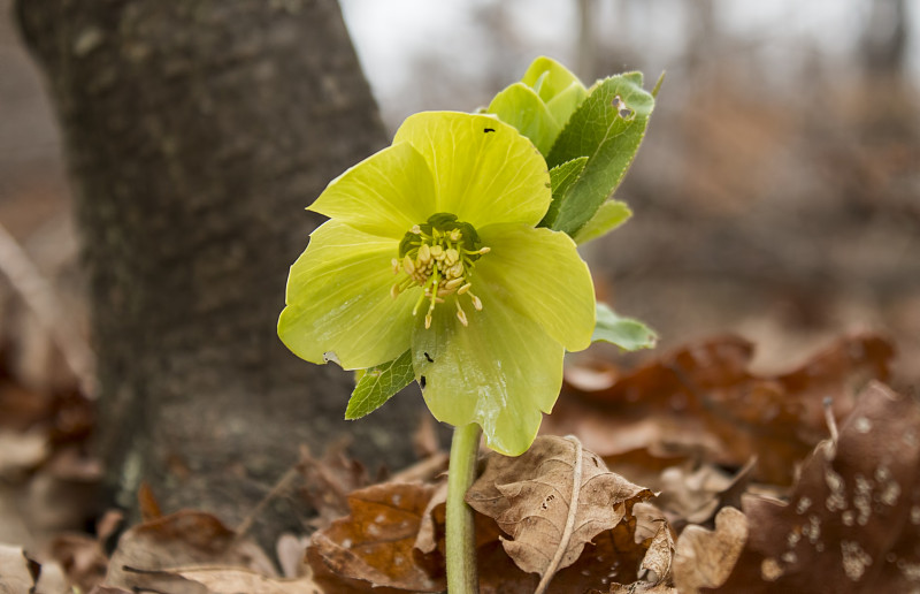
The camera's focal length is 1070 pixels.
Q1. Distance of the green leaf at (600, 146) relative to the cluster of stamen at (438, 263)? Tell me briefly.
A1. Straight line: 3.5 centimetres.

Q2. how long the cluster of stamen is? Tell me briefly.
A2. Around 1.9 centimetres, longest side.

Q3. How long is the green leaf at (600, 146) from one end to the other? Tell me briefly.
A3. around 3.0 centimetres

